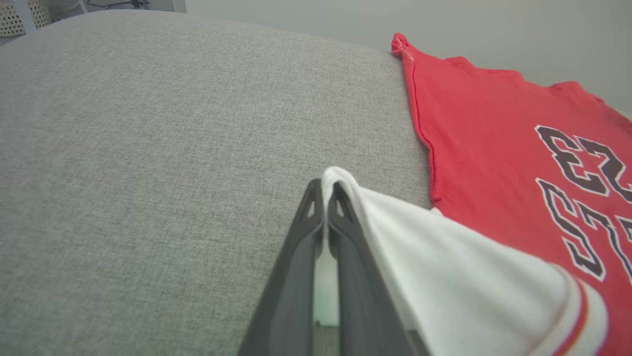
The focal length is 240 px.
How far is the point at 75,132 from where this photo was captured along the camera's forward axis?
0.143 meters

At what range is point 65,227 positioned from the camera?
0.109m

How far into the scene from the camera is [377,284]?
0.061 metres

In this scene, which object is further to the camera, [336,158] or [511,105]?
[511,105]

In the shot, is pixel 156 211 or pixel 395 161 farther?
pixel 395 161

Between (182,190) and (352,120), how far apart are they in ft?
0.413

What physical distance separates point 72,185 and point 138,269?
6.6 centimetres

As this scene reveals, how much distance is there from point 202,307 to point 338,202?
74mm

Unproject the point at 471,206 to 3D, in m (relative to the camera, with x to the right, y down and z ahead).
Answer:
(0.094, 0.023, 0.144)

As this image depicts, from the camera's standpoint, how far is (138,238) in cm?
11.1

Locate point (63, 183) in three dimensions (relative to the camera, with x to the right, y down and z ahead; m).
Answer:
(-0.135, 0.008, 0.122)

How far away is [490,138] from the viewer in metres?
0.199

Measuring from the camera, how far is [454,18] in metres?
0.466

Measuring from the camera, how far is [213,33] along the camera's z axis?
259mm

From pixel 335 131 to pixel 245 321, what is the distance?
12.7 centimetres

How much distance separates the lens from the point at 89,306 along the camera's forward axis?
3.64 inches

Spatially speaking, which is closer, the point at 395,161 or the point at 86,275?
the point at 86,275

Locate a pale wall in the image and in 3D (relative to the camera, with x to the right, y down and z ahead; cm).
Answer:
(444, 20), at (25.5, -29.9, 47.1)

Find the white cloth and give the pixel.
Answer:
(444, 267)
